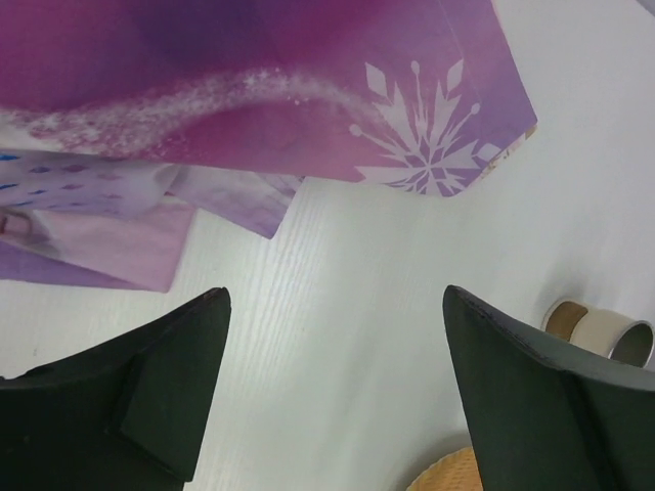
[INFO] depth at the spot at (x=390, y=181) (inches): 12.4
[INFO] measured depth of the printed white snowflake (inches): 13.1
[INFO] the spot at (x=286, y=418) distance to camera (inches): 13.9
